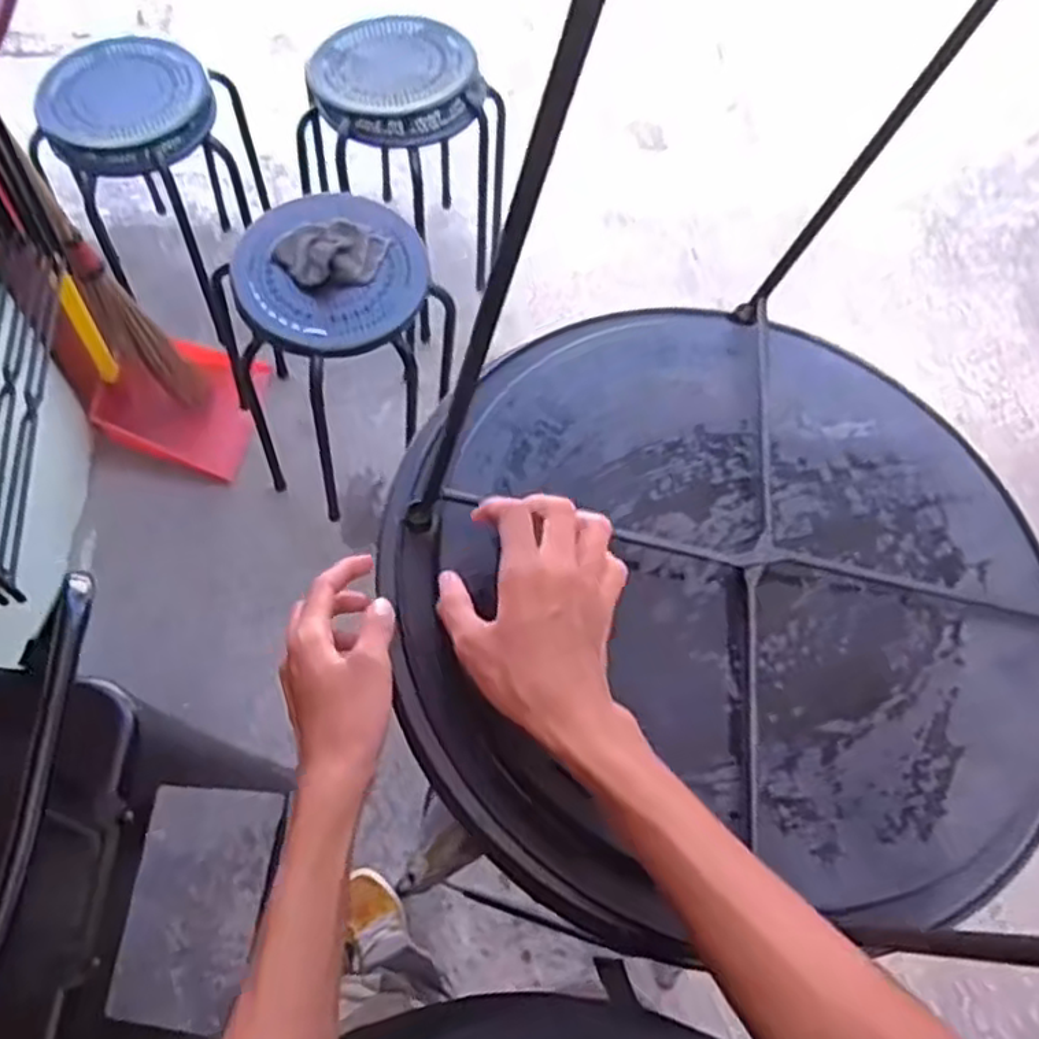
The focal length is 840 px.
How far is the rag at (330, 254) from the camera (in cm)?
121.1
